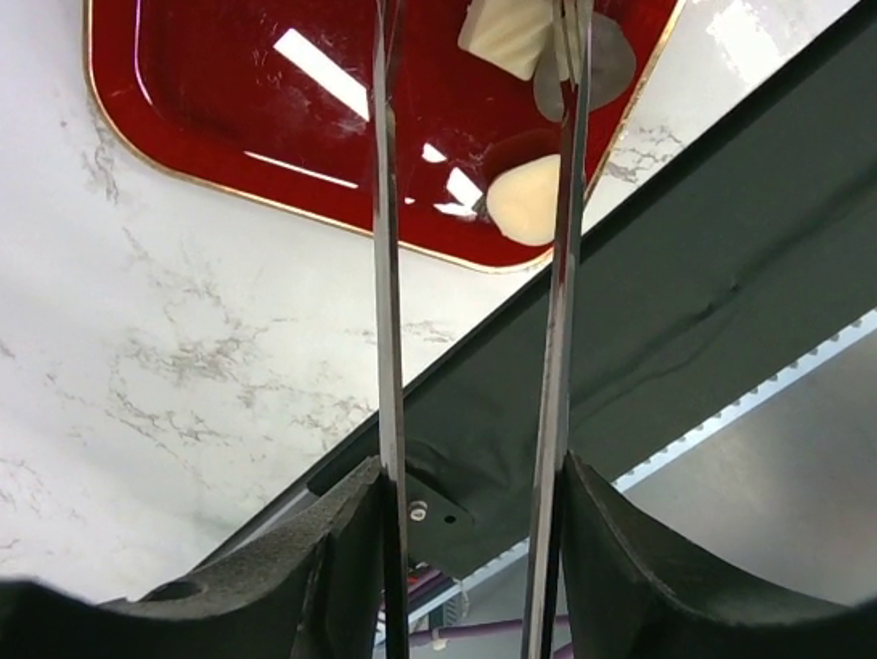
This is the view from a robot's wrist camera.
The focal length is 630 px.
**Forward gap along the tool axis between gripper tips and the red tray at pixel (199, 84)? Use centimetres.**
13.5 centimeters.

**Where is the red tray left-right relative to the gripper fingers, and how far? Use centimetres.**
Left by 9.3 centimeters.

